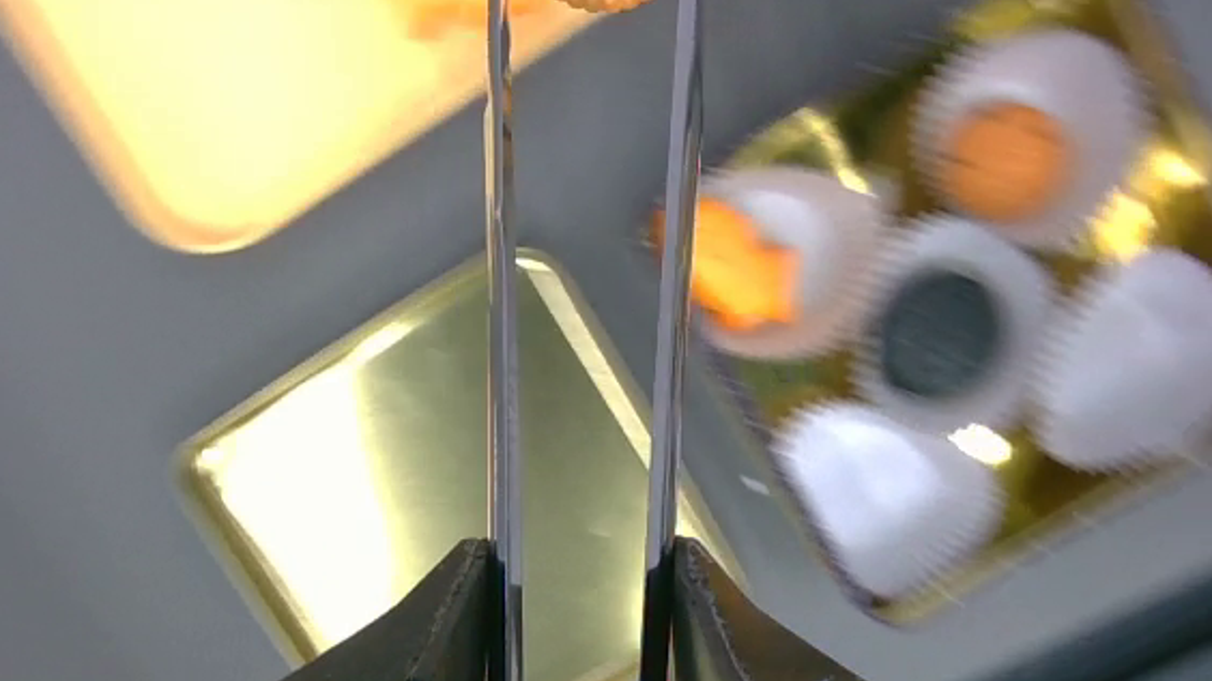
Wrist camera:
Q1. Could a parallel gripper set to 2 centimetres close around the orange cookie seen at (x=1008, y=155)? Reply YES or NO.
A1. NO.

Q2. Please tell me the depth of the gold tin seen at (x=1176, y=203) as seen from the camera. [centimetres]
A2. Looks like 28.6 centimetres.

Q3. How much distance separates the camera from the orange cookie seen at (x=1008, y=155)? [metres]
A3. Estimated at 0.301 metres.

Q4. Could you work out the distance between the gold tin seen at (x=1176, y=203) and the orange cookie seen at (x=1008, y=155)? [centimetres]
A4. Approximately 5.7 centimetres.

